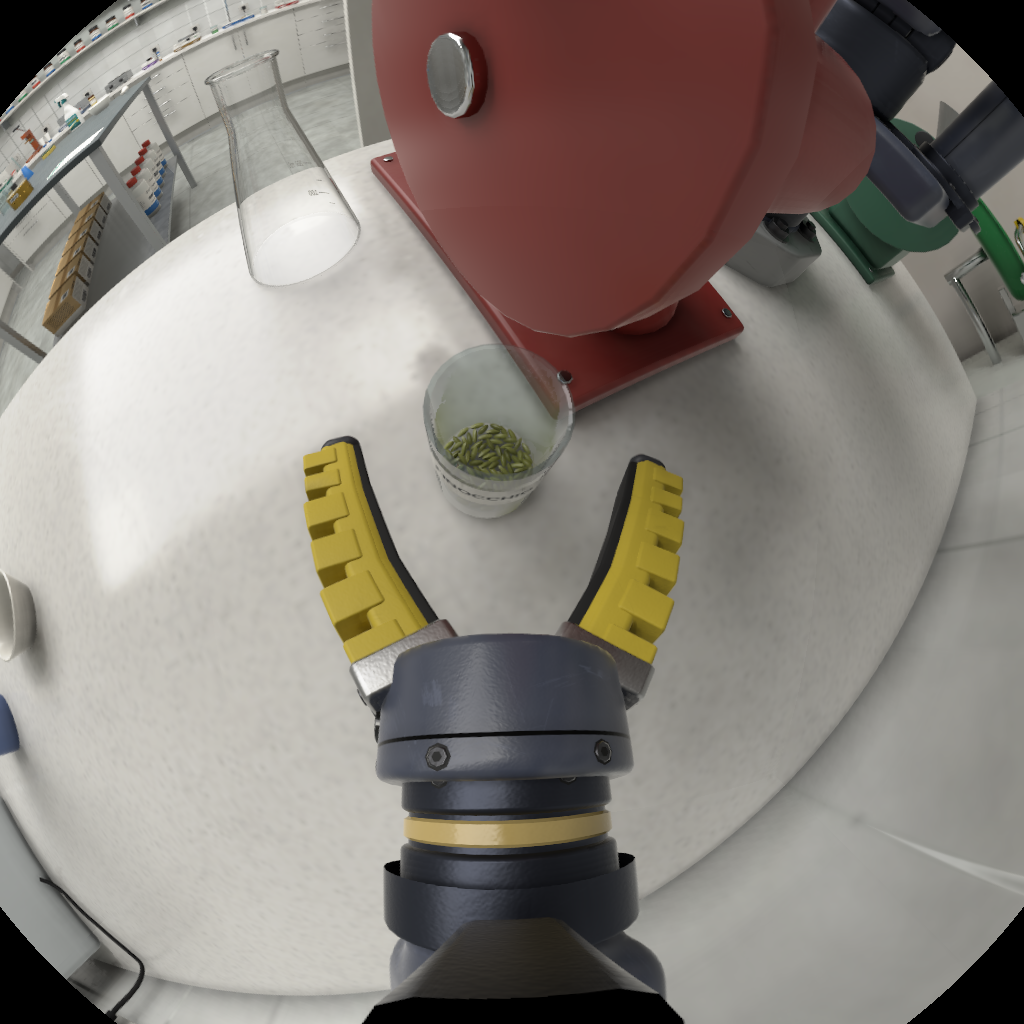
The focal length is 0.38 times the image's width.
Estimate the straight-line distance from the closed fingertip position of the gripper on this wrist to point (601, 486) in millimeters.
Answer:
86

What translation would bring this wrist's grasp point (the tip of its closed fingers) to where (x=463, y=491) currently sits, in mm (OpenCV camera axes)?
(-12, 1, 14)

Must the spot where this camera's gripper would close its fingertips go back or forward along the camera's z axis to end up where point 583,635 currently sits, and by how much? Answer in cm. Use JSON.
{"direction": "back", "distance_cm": 4.8}

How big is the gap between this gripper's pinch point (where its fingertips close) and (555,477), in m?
0.073

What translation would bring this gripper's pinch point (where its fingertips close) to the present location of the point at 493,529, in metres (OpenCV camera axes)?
(-0.004, 0.016, 0.060)

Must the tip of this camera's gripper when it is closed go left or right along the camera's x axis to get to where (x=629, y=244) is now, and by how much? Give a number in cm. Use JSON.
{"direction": "right", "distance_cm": 2.7}

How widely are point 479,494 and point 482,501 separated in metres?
0.011

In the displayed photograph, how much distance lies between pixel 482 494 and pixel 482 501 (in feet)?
0.038

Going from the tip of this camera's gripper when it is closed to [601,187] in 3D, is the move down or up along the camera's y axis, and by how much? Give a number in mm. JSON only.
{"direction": "up", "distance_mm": 53}

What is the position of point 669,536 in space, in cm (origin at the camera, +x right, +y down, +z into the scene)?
(4.2, 0.7, 9.9)

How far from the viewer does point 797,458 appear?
215 mm

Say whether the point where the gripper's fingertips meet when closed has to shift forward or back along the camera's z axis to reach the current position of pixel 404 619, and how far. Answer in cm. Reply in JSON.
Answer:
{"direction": "back", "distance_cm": 4.7}

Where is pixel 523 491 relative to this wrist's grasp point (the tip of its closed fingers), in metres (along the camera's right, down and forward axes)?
(0.009, 0.001, 0.013)

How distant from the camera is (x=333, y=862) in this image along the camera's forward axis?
138mm

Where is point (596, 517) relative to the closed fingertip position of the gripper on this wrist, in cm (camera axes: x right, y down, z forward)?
(4.7, 1.1, 6.7)

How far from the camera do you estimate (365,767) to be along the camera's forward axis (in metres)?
0.153

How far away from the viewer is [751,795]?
0.563 ft

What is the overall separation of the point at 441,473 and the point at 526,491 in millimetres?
31

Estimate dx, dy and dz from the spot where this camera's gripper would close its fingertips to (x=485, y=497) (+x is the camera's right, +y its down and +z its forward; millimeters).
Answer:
(-4, 3, 13)

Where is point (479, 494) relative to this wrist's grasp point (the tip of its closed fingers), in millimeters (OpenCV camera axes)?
(-6, 2, 10)
